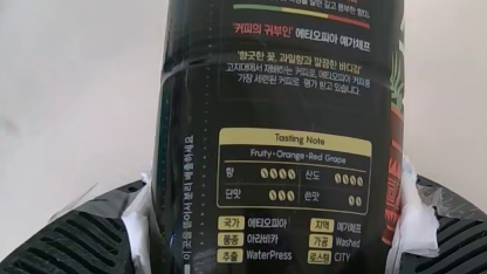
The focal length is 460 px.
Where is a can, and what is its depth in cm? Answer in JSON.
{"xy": [278, 153], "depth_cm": 9.2}
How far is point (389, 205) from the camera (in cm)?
10.1
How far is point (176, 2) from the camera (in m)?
0.10
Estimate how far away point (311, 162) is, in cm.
9.3
